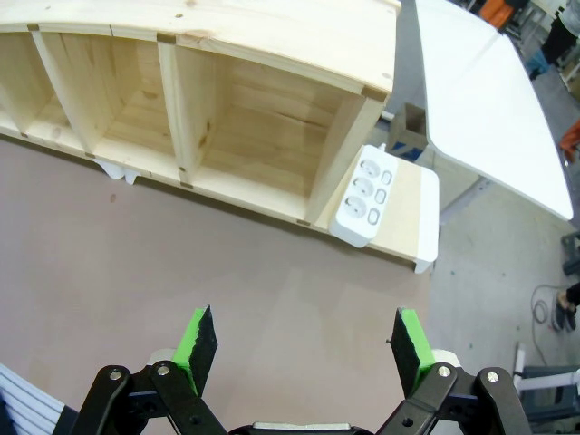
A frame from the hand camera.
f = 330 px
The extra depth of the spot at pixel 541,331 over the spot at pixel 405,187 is 102.6 centimeters.
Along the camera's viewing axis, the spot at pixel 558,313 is 167.5 centimeters out.
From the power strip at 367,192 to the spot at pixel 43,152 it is 63.8 centimeters.
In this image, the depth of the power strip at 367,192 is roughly 51.8 centimeters.
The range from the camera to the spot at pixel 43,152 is 52.8 centimeters.
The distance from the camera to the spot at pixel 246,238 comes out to 54.0 centimeters.
